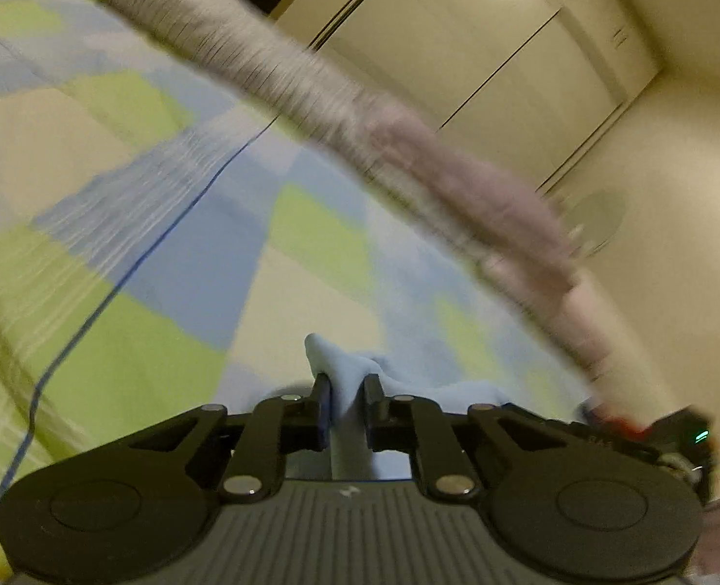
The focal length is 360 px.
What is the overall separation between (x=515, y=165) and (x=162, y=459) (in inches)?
100.34

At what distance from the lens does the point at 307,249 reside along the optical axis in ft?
1.336

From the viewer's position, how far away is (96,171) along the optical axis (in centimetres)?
20.8

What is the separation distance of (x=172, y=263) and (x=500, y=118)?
7.584ft

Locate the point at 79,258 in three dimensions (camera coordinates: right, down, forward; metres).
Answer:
(-0.158, -0.020, 0.159)

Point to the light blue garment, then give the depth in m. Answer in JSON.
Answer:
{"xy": [352, 372], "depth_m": 0.135}

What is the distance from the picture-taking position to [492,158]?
7.037ft

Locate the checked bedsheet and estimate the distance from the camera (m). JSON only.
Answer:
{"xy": [151, 352], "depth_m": 0.167}

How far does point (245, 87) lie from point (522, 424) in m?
0.685

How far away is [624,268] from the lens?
61.81 inches

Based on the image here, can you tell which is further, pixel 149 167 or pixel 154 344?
pixel 149 167

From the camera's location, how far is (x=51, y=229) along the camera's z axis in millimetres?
148

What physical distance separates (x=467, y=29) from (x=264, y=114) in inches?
71.20

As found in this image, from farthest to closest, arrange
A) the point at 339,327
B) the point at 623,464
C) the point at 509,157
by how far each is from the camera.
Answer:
the point at 509,157 → the point at 339,327 → the point at 623,464

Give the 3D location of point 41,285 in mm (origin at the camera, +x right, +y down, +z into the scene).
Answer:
(-156, -4, 125)

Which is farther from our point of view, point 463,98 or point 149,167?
point 463,98

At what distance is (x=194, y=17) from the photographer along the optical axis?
46.7 cm

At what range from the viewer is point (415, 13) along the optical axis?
158.5cm

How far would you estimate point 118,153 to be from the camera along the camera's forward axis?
0.244 m
